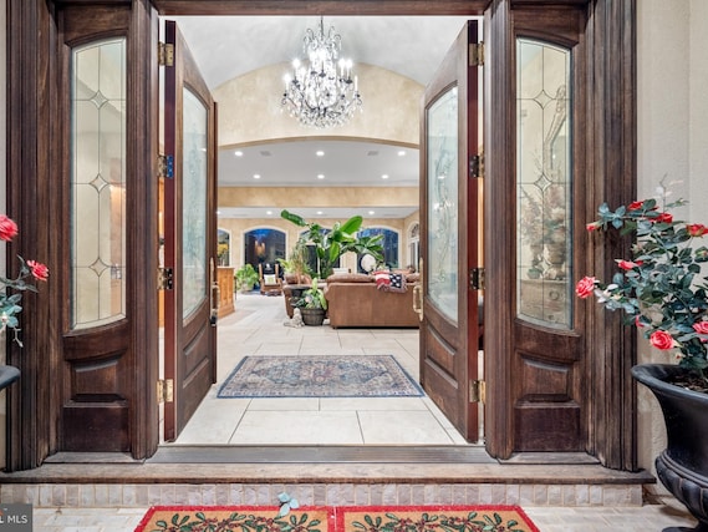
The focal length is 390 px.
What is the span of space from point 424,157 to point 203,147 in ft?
5.05

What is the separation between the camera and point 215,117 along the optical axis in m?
2.87

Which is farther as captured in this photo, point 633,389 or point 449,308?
point 449,308

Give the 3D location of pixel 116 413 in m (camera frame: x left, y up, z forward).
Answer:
(1.11, -0.69, 1.81)

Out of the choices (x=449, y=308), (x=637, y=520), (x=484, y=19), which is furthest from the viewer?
(x=449, y=308)

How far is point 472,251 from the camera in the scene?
6.56ft

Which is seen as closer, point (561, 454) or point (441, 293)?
point (561, 454)

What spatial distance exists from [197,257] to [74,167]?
0.83 metres

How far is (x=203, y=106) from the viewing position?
257 centimetres

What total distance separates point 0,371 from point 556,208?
8.04ft

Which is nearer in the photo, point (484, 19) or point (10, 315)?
point (10, 315)

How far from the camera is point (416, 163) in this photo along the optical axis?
28.3 feet

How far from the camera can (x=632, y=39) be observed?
1.75m

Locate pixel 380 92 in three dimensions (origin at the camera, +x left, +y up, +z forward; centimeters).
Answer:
(-36, 241, 549)

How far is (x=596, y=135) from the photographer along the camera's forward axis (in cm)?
180

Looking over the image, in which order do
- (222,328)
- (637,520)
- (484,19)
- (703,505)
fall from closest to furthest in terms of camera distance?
(703,505)
(637,520)
(484,19)
(222,328)

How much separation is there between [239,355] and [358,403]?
186cm

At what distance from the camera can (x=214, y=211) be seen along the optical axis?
2843 millimetres

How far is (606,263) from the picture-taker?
5.78 ft

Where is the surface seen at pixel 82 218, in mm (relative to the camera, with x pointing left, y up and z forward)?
(1298, 226, 1851)

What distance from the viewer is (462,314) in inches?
79.7

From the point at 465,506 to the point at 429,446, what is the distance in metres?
0.31

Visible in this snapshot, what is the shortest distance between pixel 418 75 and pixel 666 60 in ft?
12.8
